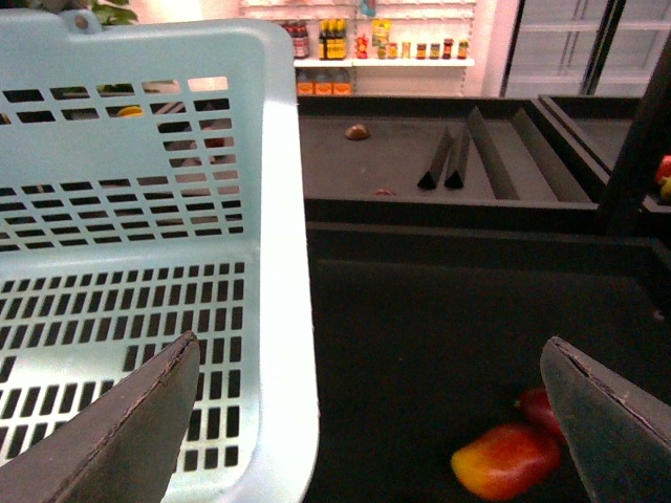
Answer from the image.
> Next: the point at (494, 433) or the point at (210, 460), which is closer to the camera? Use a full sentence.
Measured from the camera, the closer of the point at (494, 433) and the point at (210, 460) is the point at (210, 460).
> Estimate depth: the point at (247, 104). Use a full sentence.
Along the camera's viewing axis, the point at (247, 104) is 29.0 centimeters out.
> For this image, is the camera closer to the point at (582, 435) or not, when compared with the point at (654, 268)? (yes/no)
Yes.
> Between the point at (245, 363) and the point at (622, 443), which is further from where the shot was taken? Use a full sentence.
Comparing the point at (622, 443) with the point at (245, 363), the object at greater depth is the point at (245, 363).
